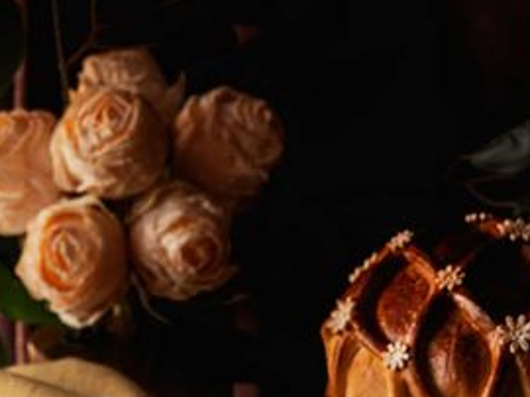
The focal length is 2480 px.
Could you tell me whether the peach rose at (75,260) would fit into a gap 0.3 feet wide? Answer: Yes.
